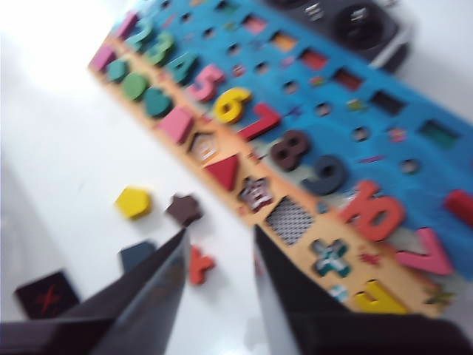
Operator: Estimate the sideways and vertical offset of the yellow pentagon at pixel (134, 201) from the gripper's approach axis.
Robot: Left 9.7 cm; down 8.2 cm
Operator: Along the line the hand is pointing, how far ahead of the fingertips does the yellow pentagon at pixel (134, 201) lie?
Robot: 18.0 cm
